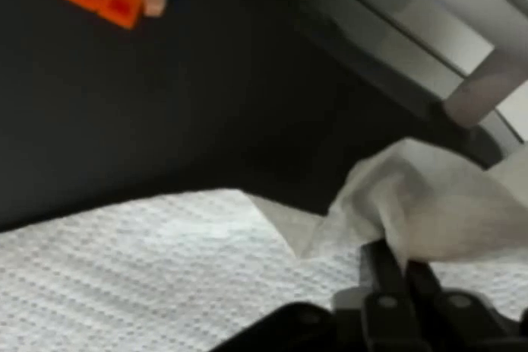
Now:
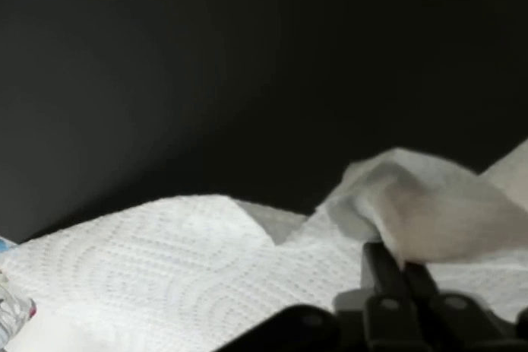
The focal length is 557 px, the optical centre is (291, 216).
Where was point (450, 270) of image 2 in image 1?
moved
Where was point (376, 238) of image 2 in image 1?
moved
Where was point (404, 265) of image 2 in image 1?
on the gripper
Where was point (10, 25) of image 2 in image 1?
out of view
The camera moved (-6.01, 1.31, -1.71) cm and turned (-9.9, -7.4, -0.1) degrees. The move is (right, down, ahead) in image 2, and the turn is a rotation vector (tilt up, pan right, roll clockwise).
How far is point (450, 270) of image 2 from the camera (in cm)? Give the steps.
Same point in image 1: it moved, so can't triangulate
Depth ≈ 16.0 cm
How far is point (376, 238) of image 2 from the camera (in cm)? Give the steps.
Same point in image 1: it moved, so can't triangulate
Depth ≈ 16.9 cm
